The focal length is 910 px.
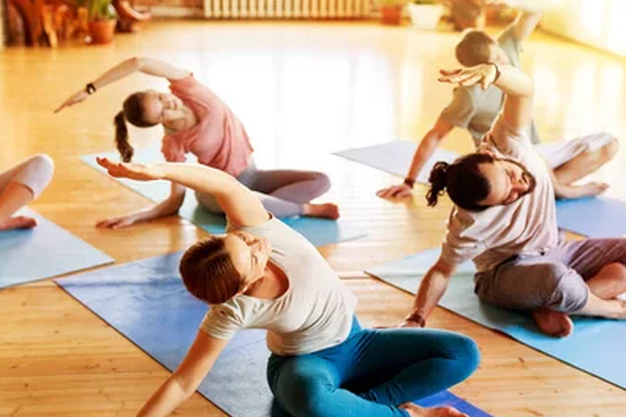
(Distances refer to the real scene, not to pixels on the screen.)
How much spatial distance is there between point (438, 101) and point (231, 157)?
9.98 feet

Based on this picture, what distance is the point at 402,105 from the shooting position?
638 centimetres

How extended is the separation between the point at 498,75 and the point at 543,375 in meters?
0.88

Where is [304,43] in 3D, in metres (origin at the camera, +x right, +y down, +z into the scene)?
(-0.09, -1.66, 9.18)

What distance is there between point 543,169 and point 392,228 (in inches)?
41.6

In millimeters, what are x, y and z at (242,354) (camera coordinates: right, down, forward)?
(-212, 440, 2743)

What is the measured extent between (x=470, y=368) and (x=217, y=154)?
1.72m

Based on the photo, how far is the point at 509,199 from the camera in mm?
2559

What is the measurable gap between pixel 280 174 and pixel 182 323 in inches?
47.2

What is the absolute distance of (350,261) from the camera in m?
3.53

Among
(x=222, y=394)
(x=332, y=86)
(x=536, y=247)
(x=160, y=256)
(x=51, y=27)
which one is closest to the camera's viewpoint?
(x=222, y=394)

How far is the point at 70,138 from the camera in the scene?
516 cm

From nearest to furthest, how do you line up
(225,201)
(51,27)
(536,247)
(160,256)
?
(225,201) → (536,247) → (160,256) → (51,27)

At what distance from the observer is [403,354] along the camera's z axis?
236 centimetres

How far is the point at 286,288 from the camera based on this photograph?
6.93 feet

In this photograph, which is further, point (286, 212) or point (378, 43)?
point (378, 43)

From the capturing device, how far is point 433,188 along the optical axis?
2.57 metres

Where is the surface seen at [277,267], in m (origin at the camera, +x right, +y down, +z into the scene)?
(-0.08, 0.14, 2.11)

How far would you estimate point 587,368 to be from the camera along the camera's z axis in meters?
2.72

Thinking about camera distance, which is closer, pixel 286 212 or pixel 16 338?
pixel 16 338

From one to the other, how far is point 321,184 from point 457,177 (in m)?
1.50

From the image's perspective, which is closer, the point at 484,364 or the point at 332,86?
the point at 484,364

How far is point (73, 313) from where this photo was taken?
300cm
